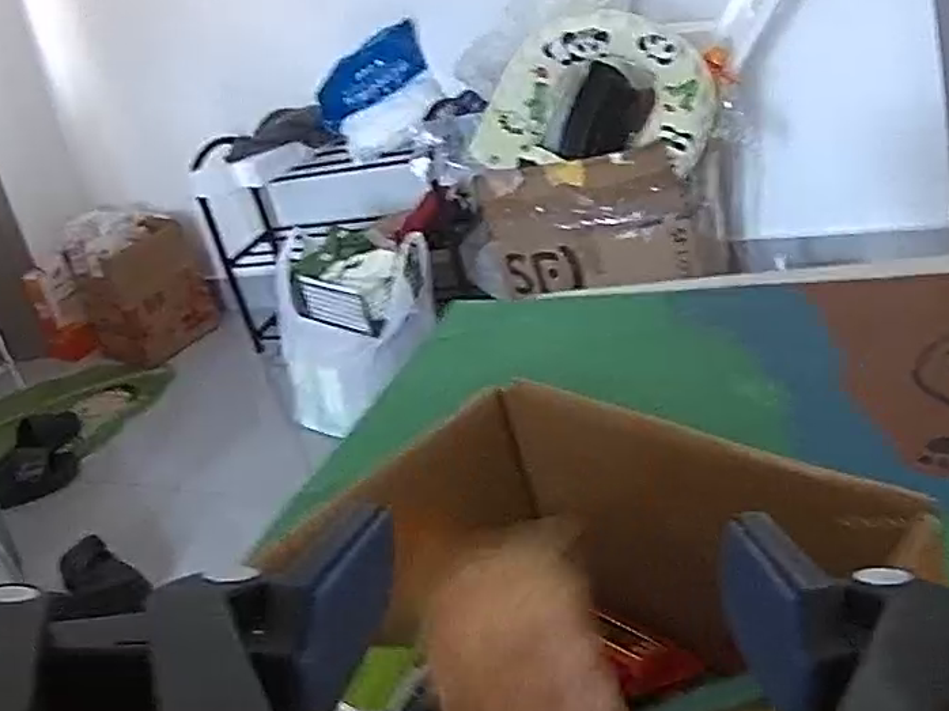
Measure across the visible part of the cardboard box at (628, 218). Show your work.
Physical span ≈ 40.4 cm
Edges: (492, 243), (711, 204)
Span in the image = √((711 - 492)² + (243 - 204)²) = 222 px
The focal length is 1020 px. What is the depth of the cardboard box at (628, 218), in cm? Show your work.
Distance = focal length × physical span / span in the image = 1020 × 40.4 / 222 = 185.6 cm
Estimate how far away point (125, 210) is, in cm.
254.2
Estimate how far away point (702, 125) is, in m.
1.663
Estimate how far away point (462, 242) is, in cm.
206.8
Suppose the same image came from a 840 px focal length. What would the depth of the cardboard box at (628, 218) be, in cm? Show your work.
Distance = focal length × physical span / span in the image = 840 × 40.4 / 222 = 152.9 cm
